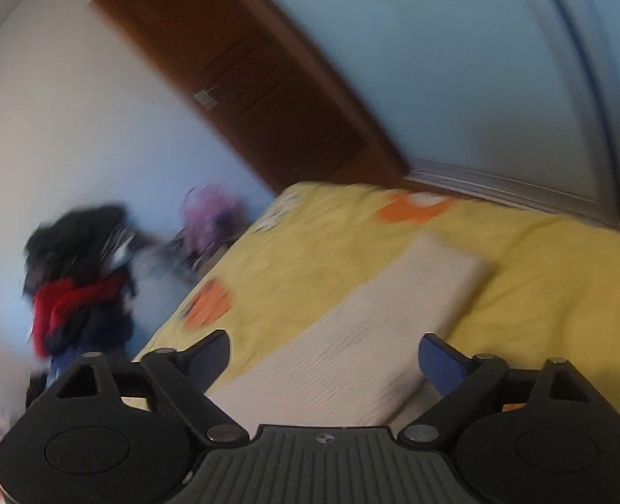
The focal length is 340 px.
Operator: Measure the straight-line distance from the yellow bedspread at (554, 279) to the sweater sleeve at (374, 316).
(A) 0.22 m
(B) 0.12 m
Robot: (B)
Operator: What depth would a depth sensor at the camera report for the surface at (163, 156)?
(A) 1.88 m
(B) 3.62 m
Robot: (A)
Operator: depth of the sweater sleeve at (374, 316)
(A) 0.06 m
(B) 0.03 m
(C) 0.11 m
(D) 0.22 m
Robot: (D)
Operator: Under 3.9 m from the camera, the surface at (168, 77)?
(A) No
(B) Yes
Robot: (B)
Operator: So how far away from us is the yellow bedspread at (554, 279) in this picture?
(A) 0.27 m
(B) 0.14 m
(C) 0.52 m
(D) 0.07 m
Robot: (B)
